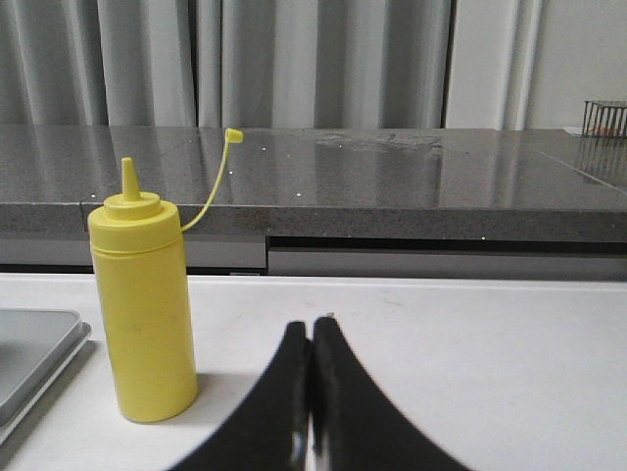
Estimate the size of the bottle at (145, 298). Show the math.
Physical span ~ 20.0 cm
Edge pixels: (124, 158), (164, 419)
Span in pixels = sqrt((164 - 124)**2 + (419 - 158)**2) = 264 px
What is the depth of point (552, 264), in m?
0.602
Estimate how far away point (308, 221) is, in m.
0.581
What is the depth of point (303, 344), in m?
0.098
